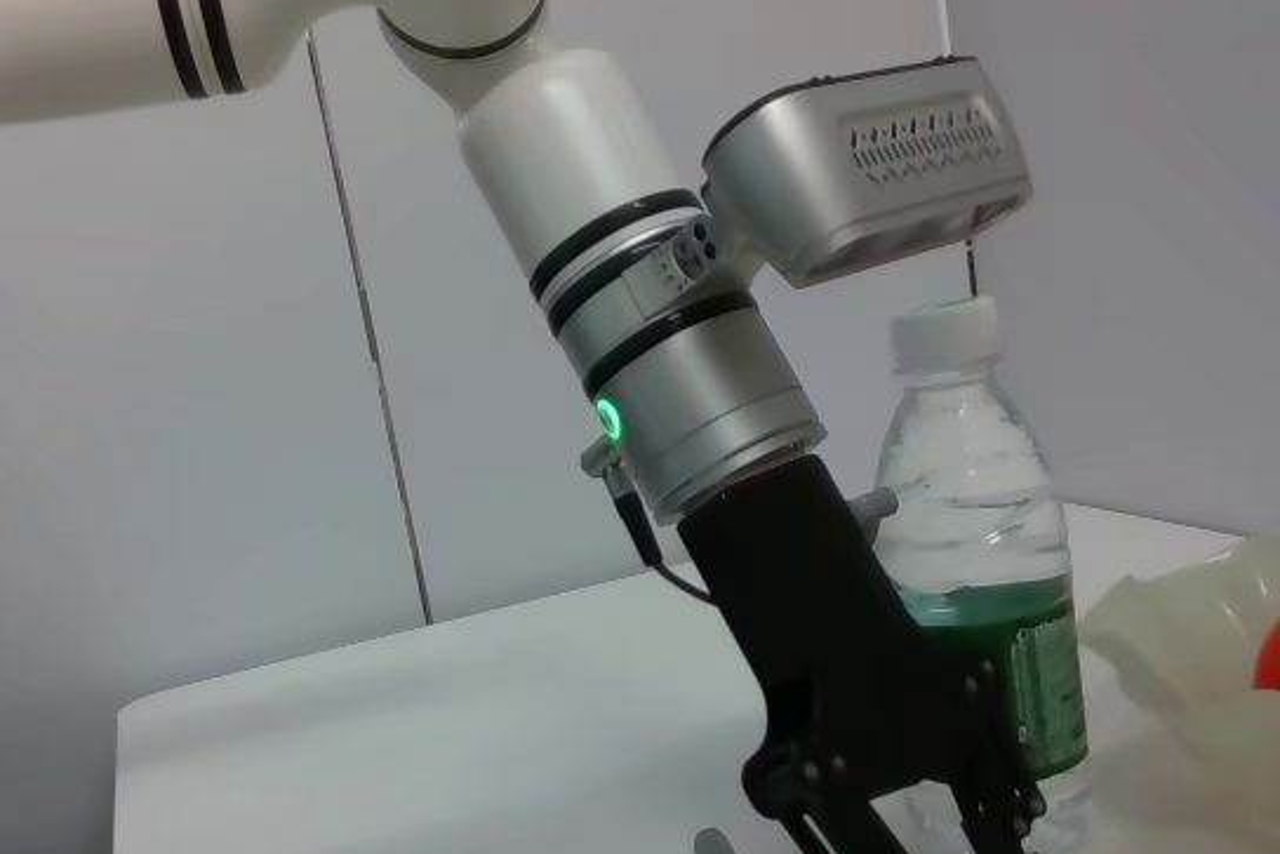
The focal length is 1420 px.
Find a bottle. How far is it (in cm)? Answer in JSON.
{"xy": [975, 551], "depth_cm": 44.4}
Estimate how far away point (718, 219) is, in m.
0.376
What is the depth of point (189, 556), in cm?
86.2
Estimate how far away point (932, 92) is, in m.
0.361
